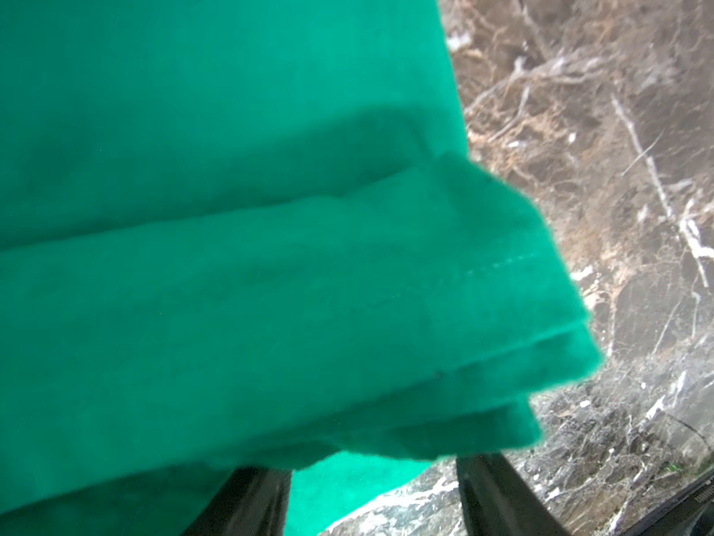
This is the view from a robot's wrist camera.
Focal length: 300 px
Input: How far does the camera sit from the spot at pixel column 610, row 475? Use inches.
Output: 7.9
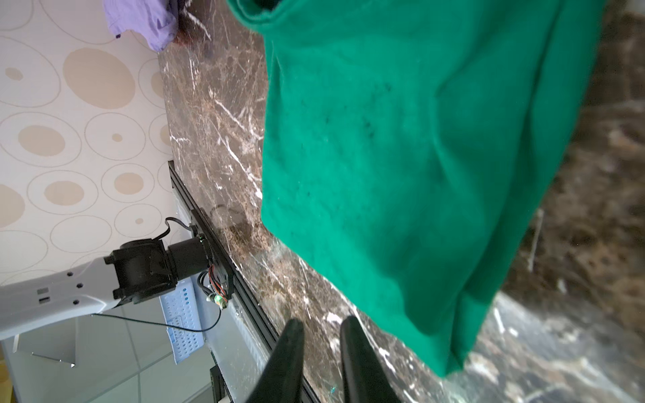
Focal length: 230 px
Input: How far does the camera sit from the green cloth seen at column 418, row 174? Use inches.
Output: 3.6
